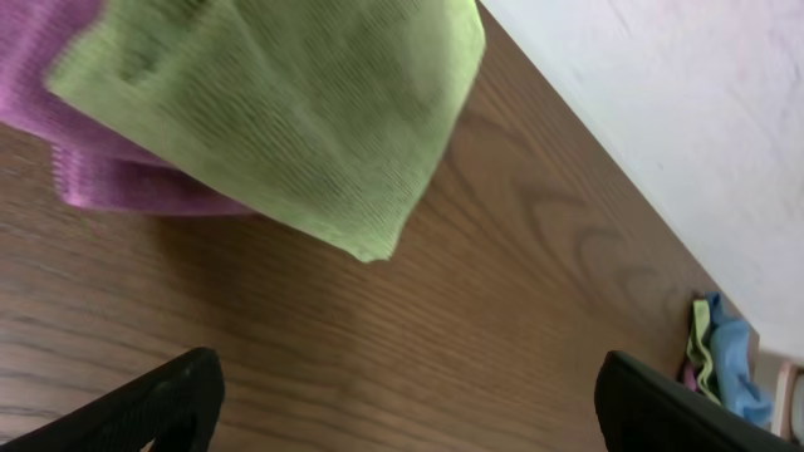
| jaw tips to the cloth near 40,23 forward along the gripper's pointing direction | 5.9 cm |
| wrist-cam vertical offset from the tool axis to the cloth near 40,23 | up: 7.3 cm |
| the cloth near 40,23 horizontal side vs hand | left |
